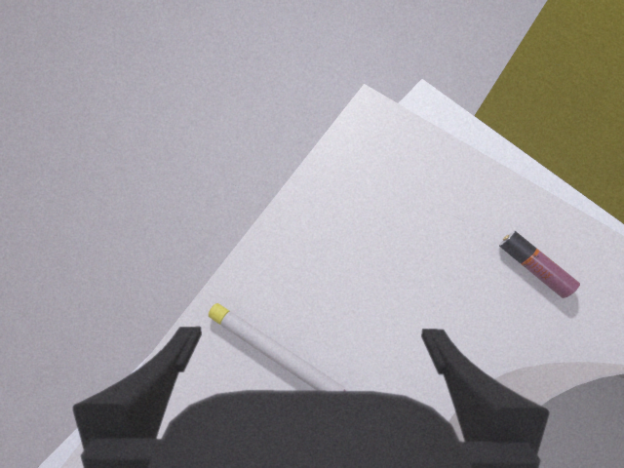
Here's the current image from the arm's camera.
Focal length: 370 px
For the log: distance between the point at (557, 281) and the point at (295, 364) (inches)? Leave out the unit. 6.8
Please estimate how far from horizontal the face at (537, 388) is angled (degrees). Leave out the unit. 89
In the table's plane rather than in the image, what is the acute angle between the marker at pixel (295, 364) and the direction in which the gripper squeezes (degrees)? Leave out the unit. 31
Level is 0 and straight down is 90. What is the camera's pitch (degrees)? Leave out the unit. 76
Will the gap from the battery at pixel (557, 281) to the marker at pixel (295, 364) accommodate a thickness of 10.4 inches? no
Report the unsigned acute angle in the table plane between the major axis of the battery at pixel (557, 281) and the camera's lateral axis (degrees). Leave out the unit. 45
